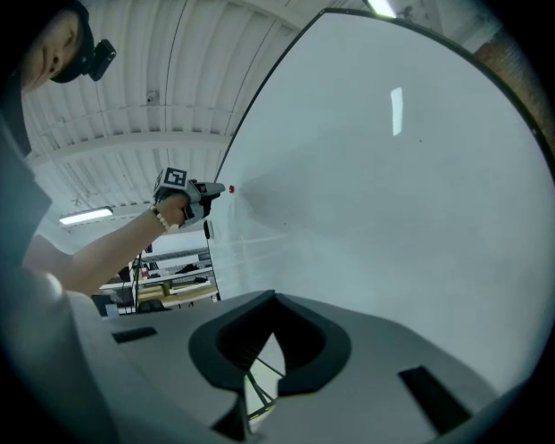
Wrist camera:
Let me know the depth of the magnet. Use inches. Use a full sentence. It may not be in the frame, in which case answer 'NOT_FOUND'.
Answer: The magnet appears at a camera distance of 18.3 inches.
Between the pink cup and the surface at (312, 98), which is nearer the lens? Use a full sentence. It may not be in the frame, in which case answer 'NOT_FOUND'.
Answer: NOT_FOUND
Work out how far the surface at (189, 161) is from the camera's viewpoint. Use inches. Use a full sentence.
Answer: Seen from the camera, the surface at (189, 161) lies at a depth of 67.9 inches.
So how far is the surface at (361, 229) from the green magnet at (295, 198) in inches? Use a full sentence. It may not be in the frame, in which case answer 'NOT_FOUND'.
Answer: NOT_FOUND
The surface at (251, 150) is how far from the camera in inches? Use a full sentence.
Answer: In this image, the depth of the surface at (251, 150) is roughly 13.9 inches.
